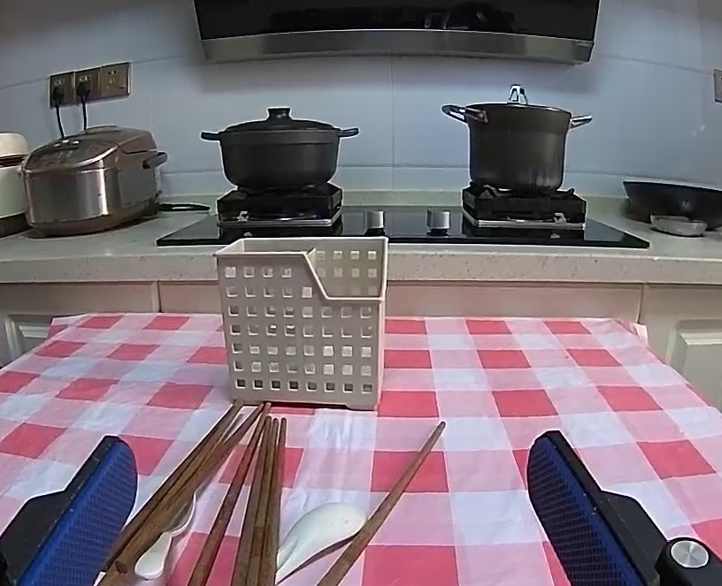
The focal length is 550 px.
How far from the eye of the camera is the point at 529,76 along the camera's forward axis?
121.8 centimetres

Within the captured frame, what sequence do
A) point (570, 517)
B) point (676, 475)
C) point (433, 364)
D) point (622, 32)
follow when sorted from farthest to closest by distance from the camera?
point (622, 32)
point (433, 364)
point (676, 475)
point (570, 517)

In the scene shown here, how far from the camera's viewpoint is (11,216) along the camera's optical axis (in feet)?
3.45

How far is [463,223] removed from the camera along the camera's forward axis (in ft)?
3.20

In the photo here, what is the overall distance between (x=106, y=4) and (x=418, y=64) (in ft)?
2.76

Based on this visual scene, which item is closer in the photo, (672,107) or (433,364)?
(433,364)

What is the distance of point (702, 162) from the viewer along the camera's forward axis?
123.6 centimetres

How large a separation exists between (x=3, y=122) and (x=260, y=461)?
1.46 m

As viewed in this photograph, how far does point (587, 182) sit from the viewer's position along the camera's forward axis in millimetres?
1278

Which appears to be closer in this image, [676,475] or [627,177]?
[676,475]

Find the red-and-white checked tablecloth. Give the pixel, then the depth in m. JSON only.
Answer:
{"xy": [508, 448], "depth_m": 0.422}

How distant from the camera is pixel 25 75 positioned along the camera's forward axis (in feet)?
4.12

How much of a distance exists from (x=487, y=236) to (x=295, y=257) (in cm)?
46.7

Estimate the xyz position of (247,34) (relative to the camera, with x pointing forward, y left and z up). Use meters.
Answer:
(1.116, 0.250, 0.583)

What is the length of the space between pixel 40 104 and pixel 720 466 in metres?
1.65

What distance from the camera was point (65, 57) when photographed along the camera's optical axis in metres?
1.24

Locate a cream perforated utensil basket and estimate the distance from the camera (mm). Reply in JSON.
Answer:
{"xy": [304, 324], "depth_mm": 475}

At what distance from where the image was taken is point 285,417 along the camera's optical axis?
18.81 inches

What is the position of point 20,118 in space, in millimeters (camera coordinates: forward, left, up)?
(1292, 969, 507)
